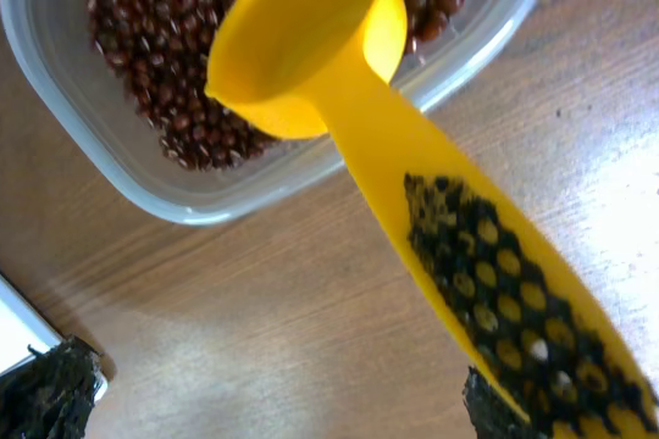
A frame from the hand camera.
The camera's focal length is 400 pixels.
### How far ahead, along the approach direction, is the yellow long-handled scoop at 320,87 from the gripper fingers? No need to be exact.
3cm

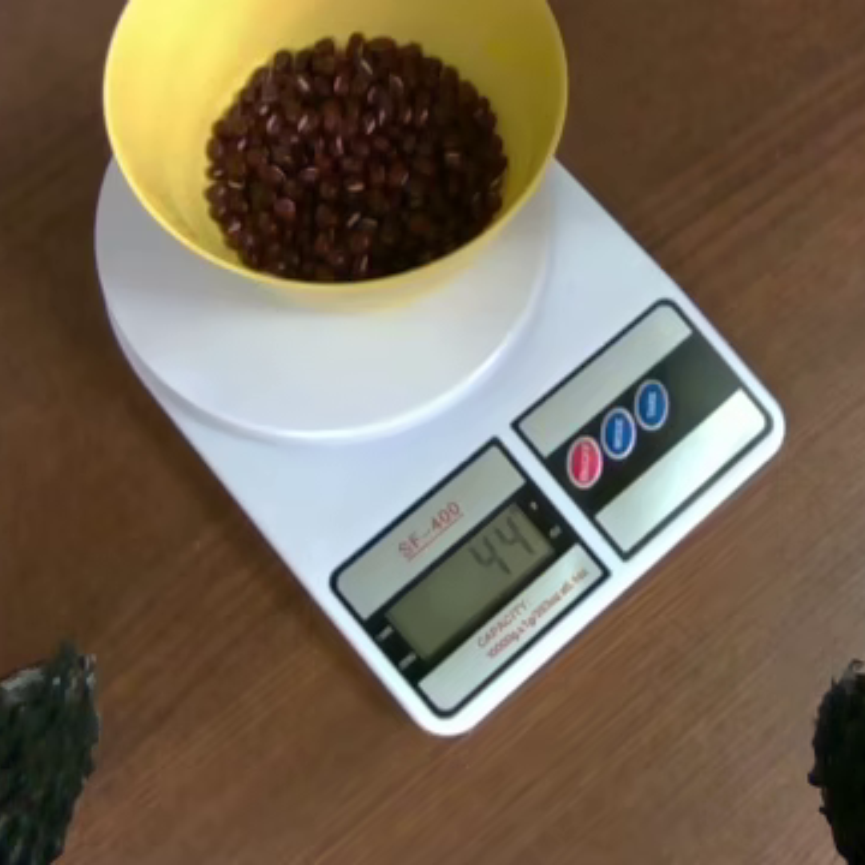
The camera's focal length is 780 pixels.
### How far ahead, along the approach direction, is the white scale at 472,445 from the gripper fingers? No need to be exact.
15cm

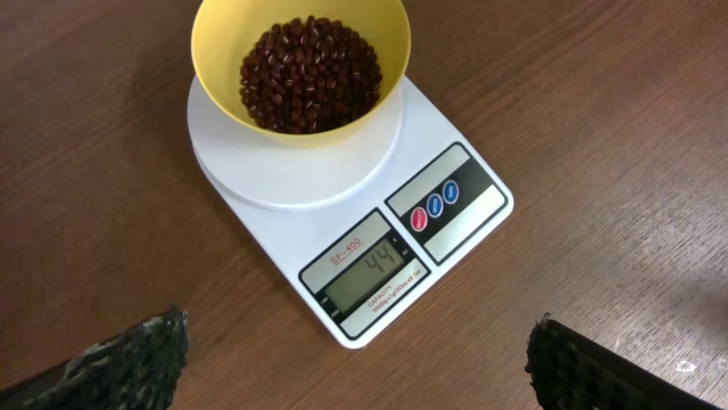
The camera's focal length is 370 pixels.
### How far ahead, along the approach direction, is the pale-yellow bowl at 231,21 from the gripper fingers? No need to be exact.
17cm

